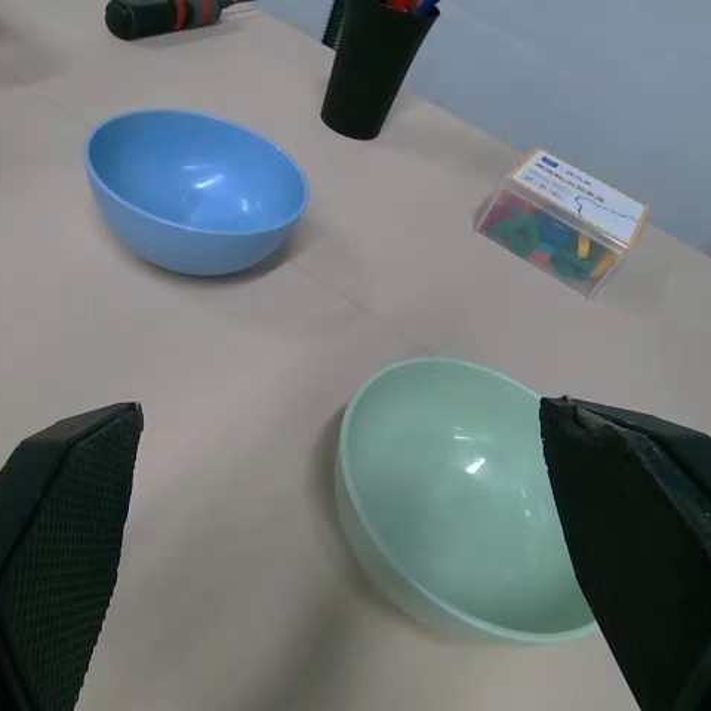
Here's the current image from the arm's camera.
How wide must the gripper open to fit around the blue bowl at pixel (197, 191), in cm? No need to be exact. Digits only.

12

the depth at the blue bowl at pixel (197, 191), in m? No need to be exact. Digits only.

0.39

